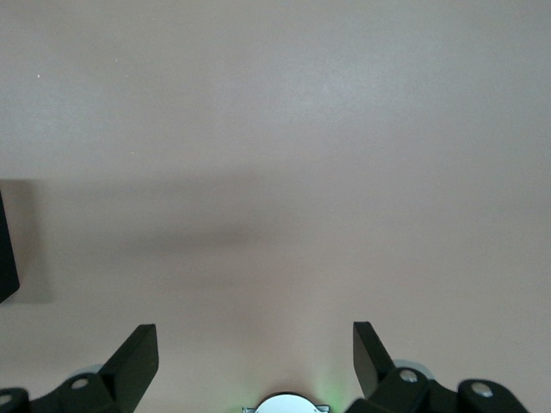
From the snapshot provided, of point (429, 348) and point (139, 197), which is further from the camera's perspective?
point (429, 348)

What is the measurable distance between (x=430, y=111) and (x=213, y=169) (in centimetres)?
39.4

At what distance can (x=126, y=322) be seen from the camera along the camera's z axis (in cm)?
68.7

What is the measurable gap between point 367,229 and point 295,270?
0.16 m

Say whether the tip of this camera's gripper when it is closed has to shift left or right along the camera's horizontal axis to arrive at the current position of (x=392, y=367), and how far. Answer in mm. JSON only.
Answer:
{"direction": "right", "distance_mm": 51}

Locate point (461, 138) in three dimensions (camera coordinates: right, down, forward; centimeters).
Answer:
(32.3, -12.1, 57.9)

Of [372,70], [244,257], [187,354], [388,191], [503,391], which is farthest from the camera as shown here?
[187,354]

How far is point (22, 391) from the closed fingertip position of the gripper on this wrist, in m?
0.09

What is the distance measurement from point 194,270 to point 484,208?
0.56 meters

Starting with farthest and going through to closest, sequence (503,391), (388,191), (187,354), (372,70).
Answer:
(187,354), (388,191), (372,70), (503,391)

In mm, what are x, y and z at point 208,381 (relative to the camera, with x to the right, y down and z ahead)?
(-150, 378, 719)

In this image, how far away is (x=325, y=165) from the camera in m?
0.60

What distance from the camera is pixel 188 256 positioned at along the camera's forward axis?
64.7 cm

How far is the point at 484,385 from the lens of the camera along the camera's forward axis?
0.10m

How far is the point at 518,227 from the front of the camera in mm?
616

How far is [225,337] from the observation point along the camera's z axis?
69.0cm

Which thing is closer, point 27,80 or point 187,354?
point 27,80

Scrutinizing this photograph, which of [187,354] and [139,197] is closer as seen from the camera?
[139,197]

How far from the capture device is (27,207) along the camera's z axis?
62.9 centimetres

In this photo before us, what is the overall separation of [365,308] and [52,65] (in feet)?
2.37

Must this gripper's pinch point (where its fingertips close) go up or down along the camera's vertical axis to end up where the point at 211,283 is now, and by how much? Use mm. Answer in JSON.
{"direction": "down", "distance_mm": 90}

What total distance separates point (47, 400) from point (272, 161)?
1.701ft

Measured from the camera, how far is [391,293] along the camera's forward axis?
0.66 metres

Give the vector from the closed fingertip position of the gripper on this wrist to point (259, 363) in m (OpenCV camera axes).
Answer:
(-0.028, 0.271, 0.541)

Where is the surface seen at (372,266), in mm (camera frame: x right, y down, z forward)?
(183, 113, 643)

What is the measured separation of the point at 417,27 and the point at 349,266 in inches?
16.90

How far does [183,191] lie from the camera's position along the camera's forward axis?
0.61 meters
